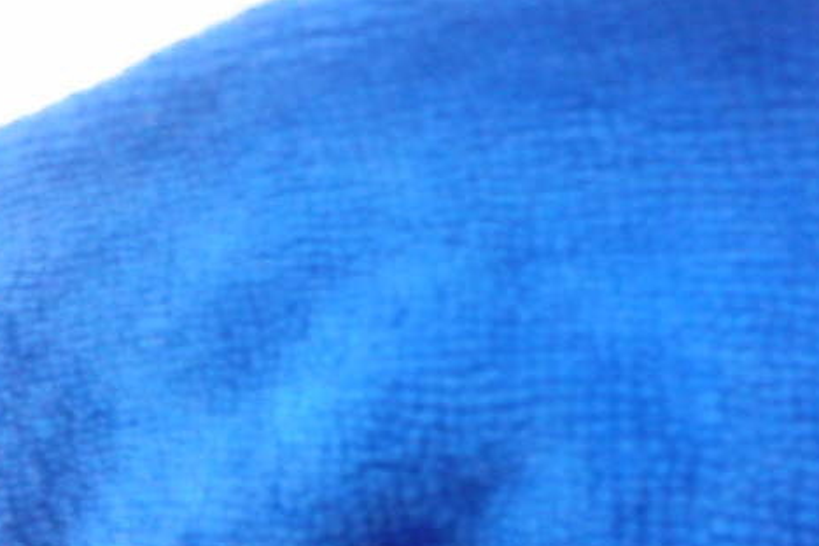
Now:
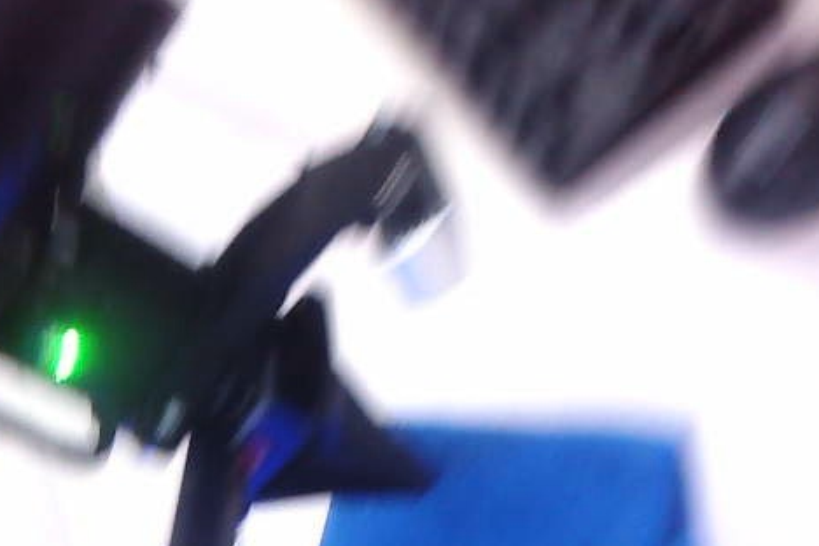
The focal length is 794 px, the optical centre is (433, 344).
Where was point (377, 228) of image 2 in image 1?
out of view
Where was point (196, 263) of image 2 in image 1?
out of view
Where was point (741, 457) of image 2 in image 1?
out of view
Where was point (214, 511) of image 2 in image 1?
moved
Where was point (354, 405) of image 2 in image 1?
out of view
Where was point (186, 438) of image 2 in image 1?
out of view
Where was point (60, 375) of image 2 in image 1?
out of view
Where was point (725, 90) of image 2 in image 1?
out of view
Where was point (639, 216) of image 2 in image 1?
out of view
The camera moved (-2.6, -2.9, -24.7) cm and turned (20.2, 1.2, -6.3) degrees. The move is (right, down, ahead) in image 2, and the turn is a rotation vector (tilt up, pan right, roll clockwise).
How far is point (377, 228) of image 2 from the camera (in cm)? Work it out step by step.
Same point in image 1: out of view, so can't triangulate
Depth by eye ≈ 20.1 cm
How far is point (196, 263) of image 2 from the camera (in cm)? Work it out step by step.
Same point in image 1: out of view, so can't triangulate
Depth by eye ≈ 23.5 cm
